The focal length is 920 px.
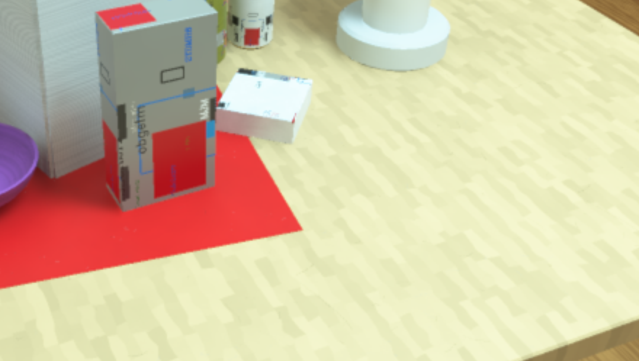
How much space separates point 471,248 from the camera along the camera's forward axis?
0.804 m

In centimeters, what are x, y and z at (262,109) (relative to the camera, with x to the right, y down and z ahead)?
(-5.7, -7.0, 90.2)

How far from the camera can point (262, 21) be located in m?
1.034

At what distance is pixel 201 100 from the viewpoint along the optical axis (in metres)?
0.777

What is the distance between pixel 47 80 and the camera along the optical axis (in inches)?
30.33

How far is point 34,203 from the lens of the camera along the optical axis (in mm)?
801

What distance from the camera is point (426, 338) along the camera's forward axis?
71.4 centimetres

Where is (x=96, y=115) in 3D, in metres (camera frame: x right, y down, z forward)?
(-0.206, -0.060, 0.832)

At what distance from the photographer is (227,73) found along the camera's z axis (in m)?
1.010

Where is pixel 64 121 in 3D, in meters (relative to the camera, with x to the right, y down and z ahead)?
(-0.229, -0.054, 0.807)

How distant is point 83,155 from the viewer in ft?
2.770

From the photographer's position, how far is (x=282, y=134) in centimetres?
90.1
